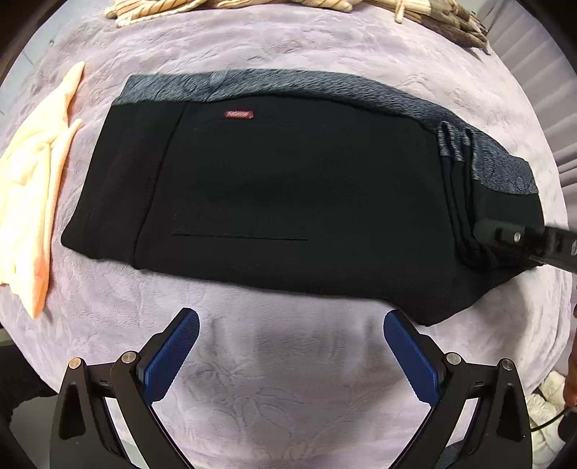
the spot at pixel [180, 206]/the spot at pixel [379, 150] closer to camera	the spot at pixel [180, 206]
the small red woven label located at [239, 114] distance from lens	175 mm
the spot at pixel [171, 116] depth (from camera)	177 mm
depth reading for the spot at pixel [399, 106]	194 mm
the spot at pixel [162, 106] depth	179 mm
